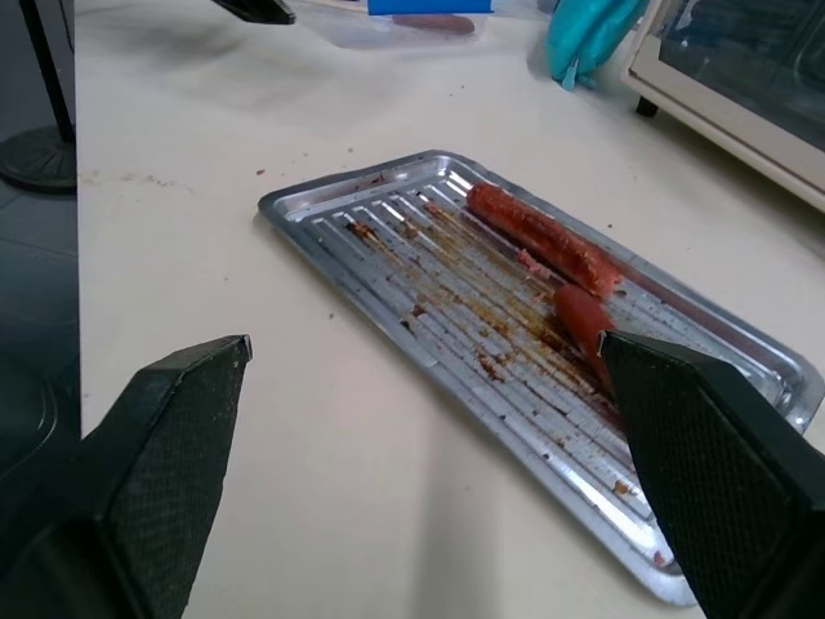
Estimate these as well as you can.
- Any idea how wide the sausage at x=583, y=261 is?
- 19 millimeters
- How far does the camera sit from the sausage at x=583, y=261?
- 244 millimeters
